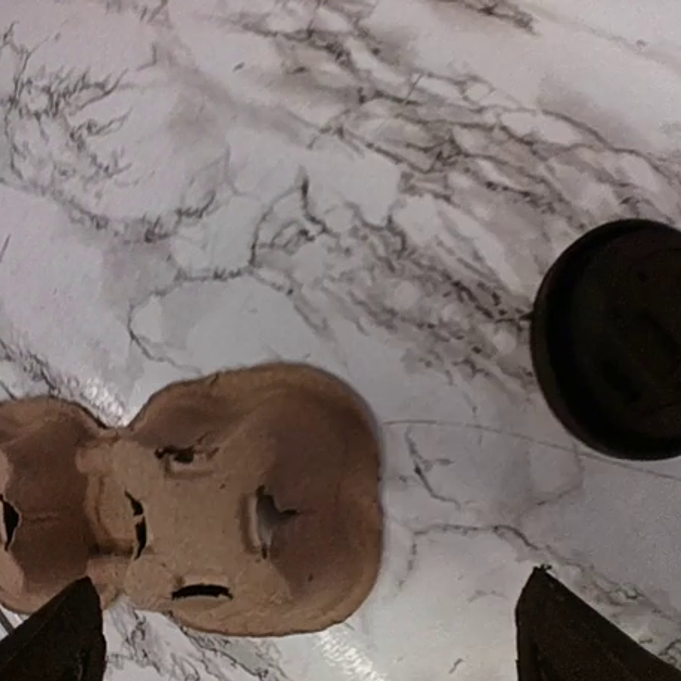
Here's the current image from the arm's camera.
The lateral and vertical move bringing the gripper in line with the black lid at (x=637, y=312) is 11.1cm to the right and 3.5cm up.
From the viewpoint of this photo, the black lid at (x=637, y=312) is 14.9cm away.
